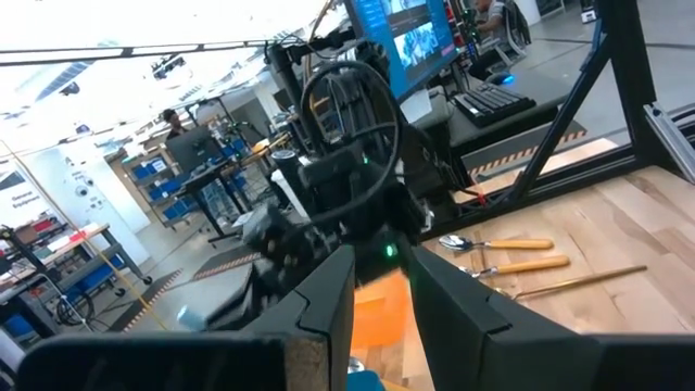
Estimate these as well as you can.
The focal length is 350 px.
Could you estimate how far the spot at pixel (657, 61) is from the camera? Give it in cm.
318.3 cm
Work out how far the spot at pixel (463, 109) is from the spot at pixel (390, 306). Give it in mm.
878 mm
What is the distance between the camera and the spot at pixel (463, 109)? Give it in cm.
118.8 cm
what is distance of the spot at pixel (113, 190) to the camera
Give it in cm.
502.3 cm
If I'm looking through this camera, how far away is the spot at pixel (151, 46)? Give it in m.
3.644 m
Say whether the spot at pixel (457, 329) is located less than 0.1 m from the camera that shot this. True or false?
true
